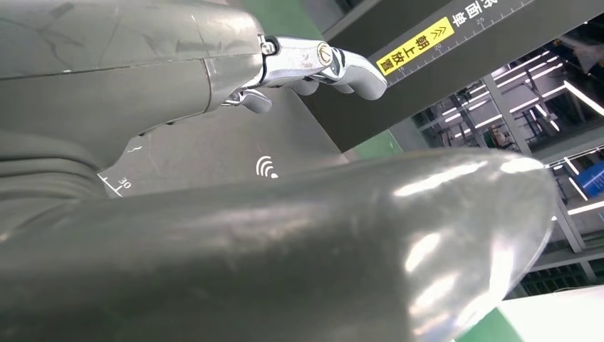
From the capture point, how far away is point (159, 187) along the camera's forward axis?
0.238 m

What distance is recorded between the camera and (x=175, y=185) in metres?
0.249
